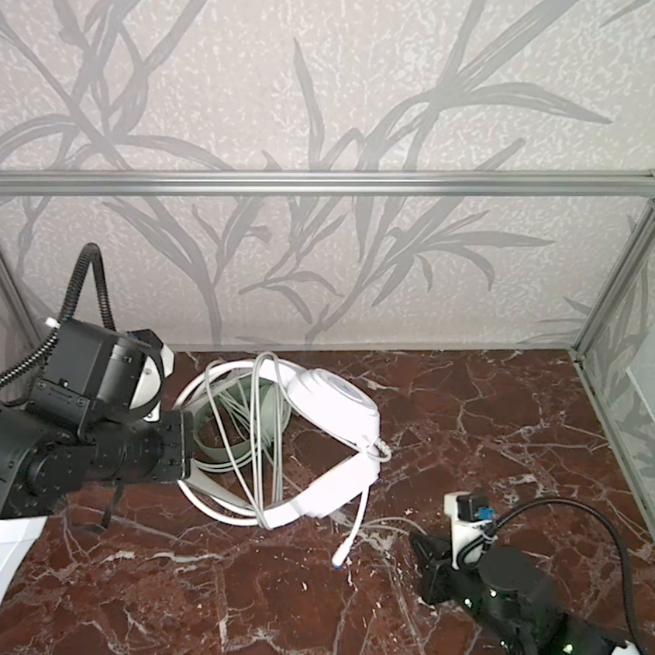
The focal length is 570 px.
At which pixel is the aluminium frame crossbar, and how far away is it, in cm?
(617, 183), 96.5 cm
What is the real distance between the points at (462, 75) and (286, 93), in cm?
26.7
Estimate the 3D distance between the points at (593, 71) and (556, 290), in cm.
42.8
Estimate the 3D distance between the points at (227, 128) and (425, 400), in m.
0.622
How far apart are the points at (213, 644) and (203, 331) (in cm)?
65.1
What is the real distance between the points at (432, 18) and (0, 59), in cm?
62.5
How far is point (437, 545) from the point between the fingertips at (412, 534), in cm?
7.4
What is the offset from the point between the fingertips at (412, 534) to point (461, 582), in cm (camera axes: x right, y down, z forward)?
3.5, 3.2, -11.2
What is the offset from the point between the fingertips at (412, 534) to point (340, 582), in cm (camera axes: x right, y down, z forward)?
-9.4, 10.0, 9.7
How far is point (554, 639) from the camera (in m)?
0.614
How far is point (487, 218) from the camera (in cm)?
104.8
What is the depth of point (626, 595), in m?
0.897
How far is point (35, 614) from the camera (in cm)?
88.0
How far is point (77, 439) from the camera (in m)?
0.417
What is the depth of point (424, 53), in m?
0.838
